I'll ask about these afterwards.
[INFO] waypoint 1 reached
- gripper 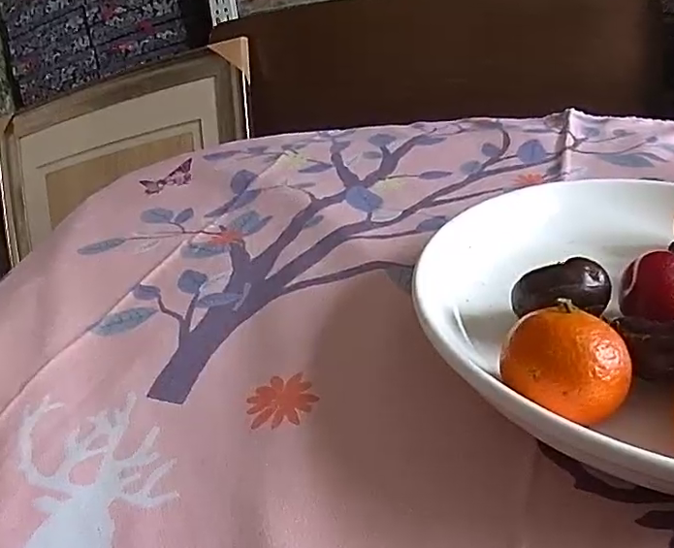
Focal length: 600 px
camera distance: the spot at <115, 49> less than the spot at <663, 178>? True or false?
false
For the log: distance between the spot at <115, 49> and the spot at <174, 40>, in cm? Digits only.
15.4
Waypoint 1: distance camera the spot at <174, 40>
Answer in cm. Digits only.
127.1
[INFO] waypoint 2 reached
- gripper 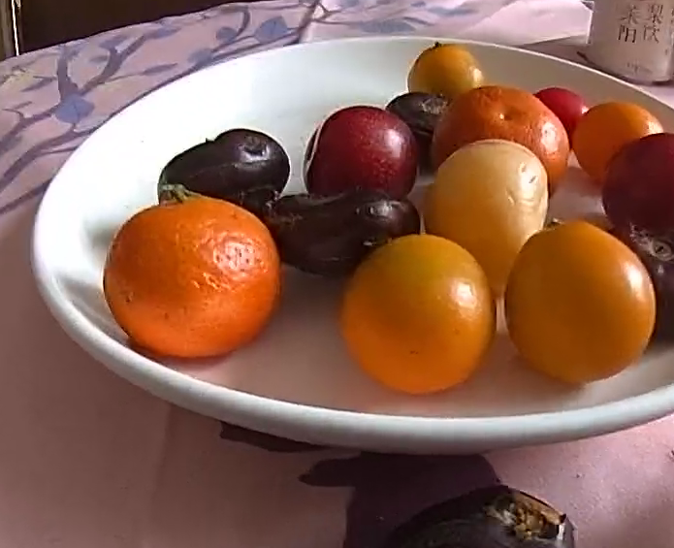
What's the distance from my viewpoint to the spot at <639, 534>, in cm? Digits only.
11.6
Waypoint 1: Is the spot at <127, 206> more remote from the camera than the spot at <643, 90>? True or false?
false
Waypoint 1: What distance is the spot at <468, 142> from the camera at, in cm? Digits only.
52.7
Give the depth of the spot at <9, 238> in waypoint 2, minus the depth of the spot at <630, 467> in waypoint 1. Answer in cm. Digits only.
9.6
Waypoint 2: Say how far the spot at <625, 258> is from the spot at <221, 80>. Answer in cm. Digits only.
20.9
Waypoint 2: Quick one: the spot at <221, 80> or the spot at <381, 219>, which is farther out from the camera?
spot at <221, 80>
